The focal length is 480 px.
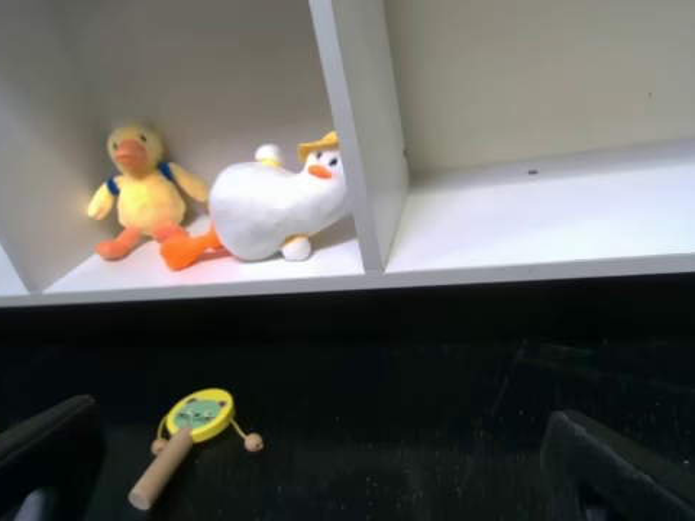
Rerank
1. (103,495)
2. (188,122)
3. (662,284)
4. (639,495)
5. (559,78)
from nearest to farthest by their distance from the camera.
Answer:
(639,495) < (103,495) < (662,284) < (559,78) < (188,122)

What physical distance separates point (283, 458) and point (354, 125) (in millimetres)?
213

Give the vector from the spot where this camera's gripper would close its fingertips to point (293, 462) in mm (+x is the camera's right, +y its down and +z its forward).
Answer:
(-31, 97, 200)

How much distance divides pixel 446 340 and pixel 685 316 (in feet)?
0.547

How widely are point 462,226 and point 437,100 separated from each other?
0.496 ft

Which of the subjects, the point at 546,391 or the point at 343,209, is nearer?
the point at 546,391

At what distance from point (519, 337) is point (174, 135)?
15.02 inches

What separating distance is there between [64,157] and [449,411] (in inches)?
16.23

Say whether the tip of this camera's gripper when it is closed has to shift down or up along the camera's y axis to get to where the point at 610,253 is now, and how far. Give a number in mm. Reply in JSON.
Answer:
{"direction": "up", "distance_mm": 35}

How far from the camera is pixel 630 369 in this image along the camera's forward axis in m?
0.311

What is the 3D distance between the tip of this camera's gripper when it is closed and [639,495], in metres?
0.055

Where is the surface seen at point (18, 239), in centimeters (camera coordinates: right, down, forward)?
(-28.3, -1.8, 39.4)

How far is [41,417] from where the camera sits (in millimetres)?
80

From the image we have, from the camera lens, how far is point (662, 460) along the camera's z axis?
7.4 centimetres

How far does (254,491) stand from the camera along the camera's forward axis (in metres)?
0.286

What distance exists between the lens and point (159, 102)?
470 millimetres

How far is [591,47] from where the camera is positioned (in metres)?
0.409

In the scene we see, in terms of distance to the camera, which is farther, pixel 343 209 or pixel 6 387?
pixel 6 387

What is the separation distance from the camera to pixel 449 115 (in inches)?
17.84

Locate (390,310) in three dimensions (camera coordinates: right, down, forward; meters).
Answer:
(0.037, 0.044, 0.421)

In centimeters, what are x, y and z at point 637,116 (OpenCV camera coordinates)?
(25.7, -12.8, 43.0)

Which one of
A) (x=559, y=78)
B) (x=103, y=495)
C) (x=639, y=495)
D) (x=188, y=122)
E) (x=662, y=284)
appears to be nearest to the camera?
(x=639, y=495)

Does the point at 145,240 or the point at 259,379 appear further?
the point at 145,240

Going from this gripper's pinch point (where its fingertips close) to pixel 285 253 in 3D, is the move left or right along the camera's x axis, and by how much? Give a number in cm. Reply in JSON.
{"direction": "left", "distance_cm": 4.3}

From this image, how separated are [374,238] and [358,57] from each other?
114 mm

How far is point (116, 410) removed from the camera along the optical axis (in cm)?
37.9

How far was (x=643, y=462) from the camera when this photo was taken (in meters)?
0.073
